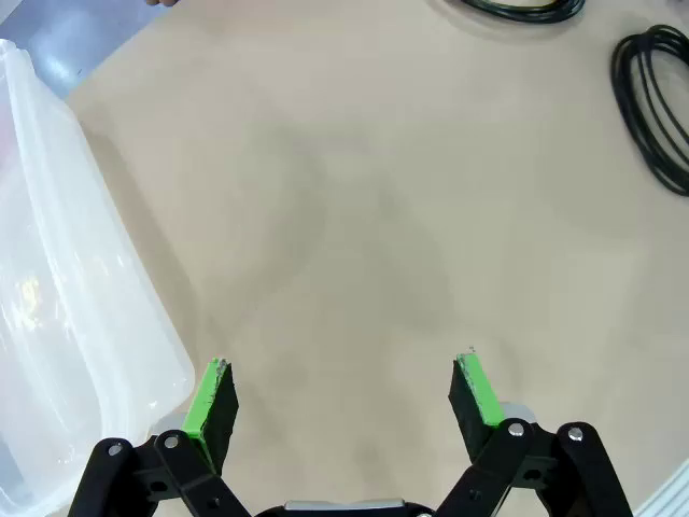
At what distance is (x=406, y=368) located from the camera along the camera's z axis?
0.771 ft

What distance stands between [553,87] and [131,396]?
0.33m

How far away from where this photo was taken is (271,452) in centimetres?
23.9

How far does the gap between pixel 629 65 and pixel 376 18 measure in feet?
0.71

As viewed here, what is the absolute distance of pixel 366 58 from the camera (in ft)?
0.85

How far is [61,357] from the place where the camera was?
0.26 meters

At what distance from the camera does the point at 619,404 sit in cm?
21.4

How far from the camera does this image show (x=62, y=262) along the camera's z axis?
0.15 metres

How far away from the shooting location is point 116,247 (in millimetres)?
245

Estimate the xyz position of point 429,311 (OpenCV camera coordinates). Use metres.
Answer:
(0.053, 0.029, 0.237)

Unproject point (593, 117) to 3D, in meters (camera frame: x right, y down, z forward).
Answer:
(0.188, -0.111, 0.236)

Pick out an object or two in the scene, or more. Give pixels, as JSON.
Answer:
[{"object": "clear plastic bin", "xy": [74, 322]}]

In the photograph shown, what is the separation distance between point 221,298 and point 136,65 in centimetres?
23.4

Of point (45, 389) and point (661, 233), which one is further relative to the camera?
point (45, 389)

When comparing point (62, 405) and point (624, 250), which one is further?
point (62, 405)

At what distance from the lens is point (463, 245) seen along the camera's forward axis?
0.24 meters

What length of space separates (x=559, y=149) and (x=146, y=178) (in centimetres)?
30.6

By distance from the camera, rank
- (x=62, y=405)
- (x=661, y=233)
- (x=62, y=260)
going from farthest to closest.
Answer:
(x=62, y=405), (x=661, y=233), (x=62, y=260)
